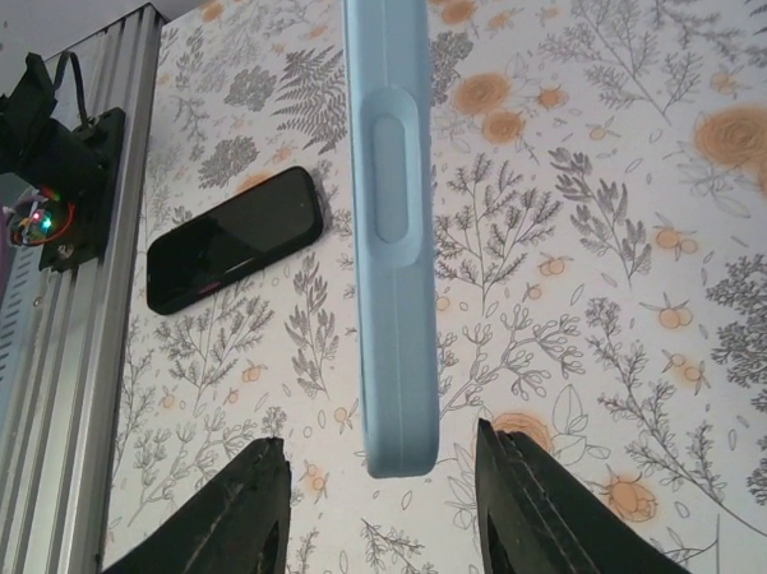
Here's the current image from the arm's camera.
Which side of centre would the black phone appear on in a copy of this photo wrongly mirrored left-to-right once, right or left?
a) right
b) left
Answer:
a
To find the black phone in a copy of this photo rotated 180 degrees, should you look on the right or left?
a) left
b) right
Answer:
b
